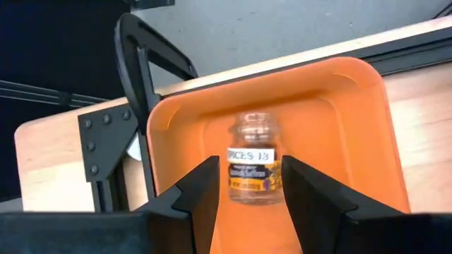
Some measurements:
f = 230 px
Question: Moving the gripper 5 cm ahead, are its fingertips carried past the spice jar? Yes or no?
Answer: yes

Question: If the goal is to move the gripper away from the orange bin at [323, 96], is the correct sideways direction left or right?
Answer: left

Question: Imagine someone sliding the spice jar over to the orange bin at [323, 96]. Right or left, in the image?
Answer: right

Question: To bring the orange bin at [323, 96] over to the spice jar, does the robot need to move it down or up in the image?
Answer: down

